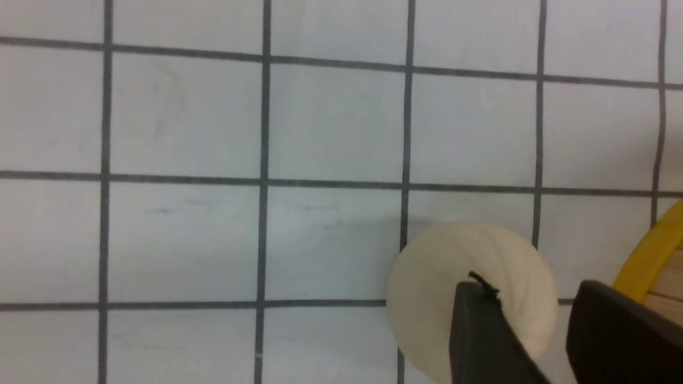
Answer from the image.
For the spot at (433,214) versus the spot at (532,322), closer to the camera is the spot at (532,322).
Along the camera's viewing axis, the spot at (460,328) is 4.1 inches out.
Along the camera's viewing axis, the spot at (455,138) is 6.7 inches out.
